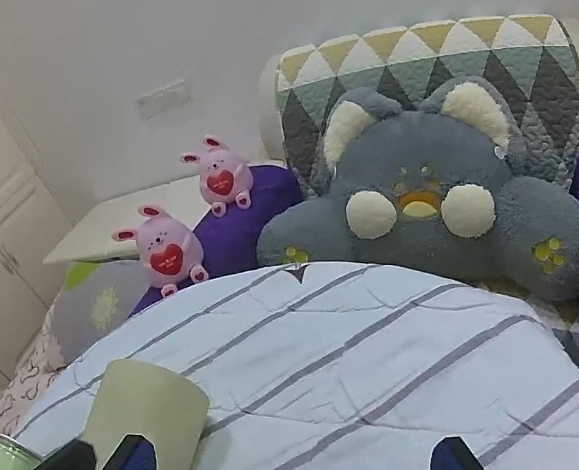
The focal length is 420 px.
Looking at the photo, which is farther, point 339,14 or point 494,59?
point 339,14

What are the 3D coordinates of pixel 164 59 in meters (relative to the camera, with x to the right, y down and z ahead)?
(-0.379, -0.564, 1.211)

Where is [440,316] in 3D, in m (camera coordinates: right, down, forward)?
(0.107, 0.054, 0.283)

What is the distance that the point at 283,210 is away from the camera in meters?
0.917

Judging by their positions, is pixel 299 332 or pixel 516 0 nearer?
pixel 299 332

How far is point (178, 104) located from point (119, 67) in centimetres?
26.0

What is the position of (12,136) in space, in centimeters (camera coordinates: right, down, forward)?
(-131.2, -55.4, 171.2)

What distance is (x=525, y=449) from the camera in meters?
0.183

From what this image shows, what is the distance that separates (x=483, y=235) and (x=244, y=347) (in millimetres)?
508

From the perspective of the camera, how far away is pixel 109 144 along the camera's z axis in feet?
5.026

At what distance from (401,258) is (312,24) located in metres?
0.651

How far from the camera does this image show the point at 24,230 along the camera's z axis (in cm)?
175.4

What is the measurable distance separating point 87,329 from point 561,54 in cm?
133.3

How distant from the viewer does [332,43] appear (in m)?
0.941

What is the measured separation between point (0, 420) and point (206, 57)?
52.79 inches

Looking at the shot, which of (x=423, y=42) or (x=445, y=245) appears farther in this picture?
(x=423, y=42)

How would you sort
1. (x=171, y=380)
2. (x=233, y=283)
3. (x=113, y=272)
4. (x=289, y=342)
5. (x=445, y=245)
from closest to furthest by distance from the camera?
(x=171, y=380), (x=289, y=342), (x=233, y=283), (x=445, y=245), (x=113, y=272)

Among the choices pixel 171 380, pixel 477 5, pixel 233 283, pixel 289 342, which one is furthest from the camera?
pixel 477 5

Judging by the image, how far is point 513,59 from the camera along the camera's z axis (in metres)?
0.705

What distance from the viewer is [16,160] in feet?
5.684

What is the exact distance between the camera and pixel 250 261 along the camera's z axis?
82.3 centimetres

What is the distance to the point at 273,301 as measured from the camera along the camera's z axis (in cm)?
36.4

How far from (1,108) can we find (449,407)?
2.127m
